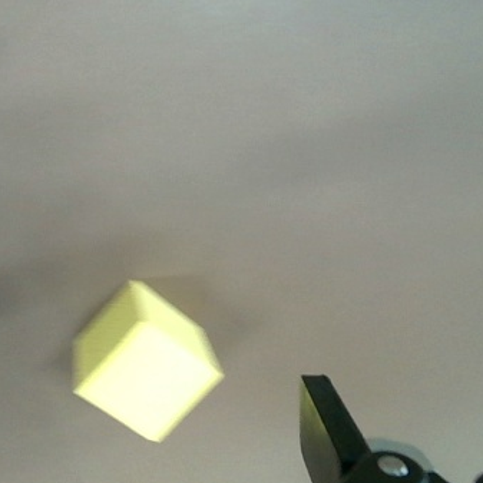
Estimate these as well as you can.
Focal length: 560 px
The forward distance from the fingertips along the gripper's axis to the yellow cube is 6.3 inches.
